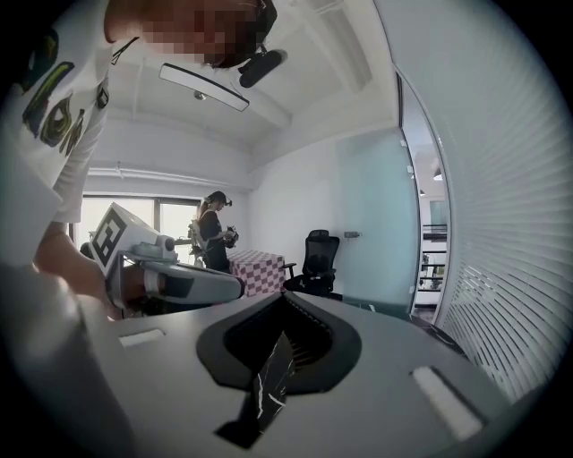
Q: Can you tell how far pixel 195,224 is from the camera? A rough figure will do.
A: It's about 1.3 meters away.
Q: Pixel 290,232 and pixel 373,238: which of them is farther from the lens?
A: Pixel 290,232 lies farther out.
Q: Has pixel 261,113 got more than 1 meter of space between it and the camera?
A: Yes.
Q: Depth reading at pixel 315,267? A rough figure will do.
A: I'd say 1.8 meters.
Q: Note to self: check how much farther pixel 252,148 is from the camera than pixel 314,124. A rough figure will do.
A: I'd say 1.1 meters.
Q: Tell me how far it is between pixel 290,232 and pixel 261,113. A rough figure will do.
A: Close to 2.2 meters.
